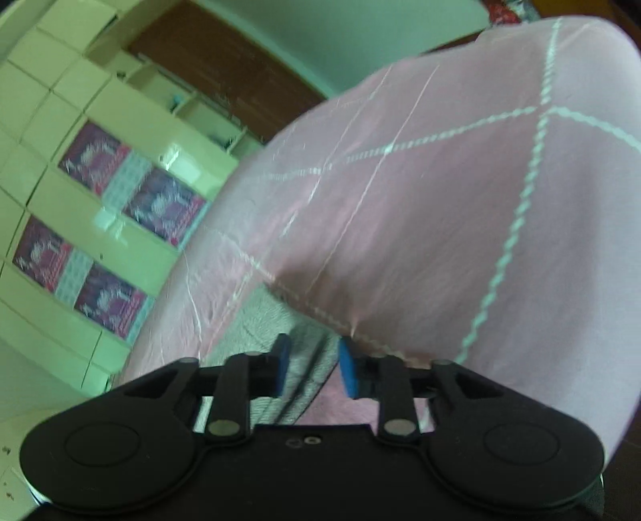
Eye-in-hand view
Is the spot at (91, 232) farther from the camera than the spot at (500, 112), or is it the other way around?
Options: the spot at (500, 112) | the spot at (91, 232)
the spot at (91, 232)
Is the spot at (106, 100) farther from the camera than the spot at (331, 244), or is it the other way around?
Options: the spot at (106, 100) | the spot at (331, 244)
the spot at (106, 100)
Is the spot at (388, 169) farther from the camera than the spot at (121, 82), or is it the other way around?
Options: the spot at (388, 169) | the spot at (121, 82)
the spot at (121, 82)
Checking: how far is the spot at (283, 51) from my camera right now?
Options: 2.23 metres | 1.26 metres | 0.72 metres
2.23 metres
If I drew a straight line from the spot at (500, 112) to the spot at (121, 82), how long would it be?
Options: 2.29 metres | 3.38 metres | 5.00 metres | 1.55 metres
2.29 metres
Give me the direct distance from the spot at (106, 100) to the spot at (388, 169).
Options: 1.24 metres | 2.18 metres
2.18 metres
